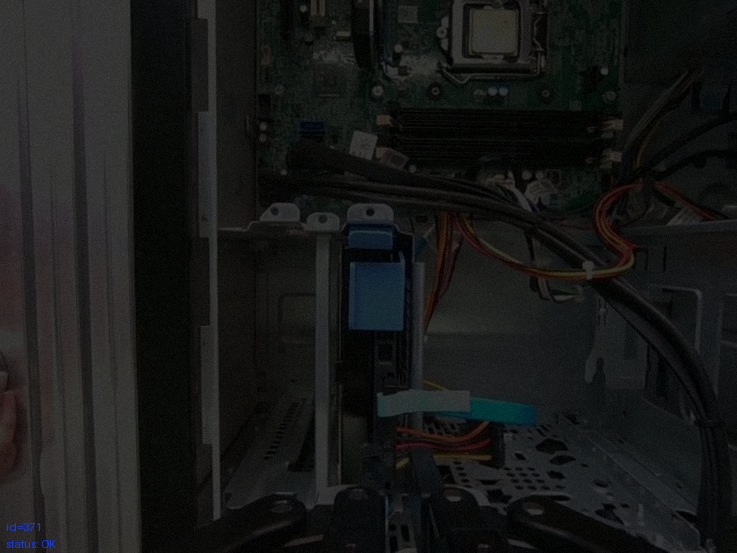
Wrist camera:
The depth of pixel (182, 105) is 6 inches.
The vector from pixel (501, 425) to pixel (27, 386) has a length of 14 inches.
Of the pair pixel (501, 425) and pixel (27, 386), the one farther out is pixel (27, 386).
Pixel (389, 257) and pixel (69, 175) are 11 inches apart.
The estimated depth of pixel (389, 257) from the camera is 7 inches.
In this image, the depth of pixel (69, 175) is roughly 13 inches.
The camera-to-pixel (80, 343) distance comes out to 13 inches.
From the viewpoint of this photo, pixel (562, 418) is 13 inches away.
